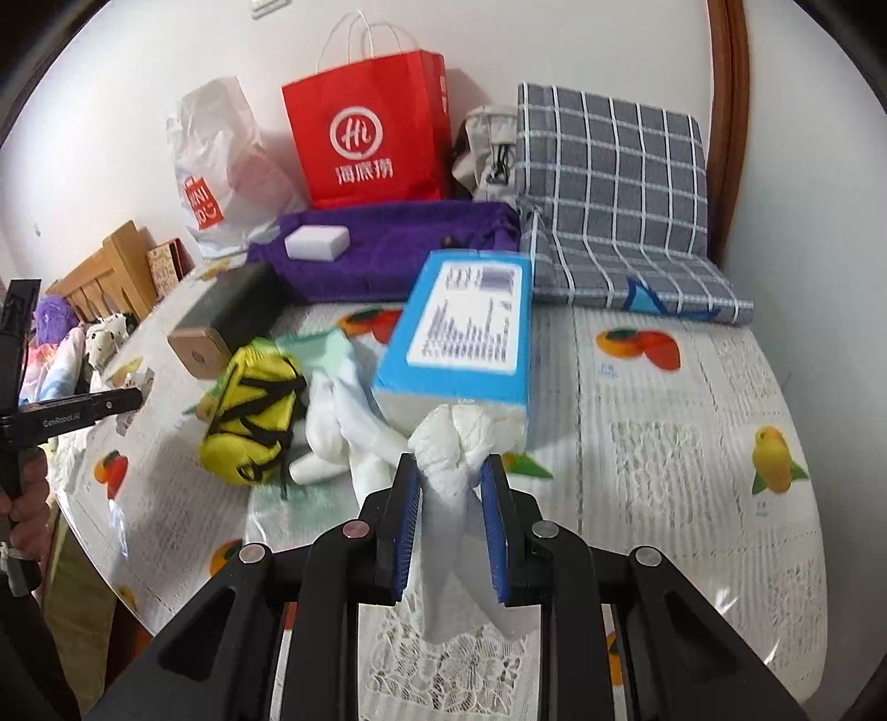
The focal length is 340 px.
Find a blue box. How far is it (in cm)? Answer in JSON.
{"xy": [460, 341], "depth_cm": 20.4}
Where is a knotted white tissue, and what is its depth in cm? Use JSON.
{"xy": [450, 444], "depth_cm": 12.1}
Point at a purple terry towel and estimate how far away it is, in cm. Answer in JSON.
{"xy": [392, 236], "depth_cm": 44.1}
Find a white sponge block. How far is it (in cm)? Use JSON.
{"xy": [312, 241], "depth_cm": 40.1}
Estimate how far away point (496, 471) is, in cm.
10.2
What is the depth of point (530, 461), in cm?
20.9
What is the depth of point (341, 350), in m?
0.272
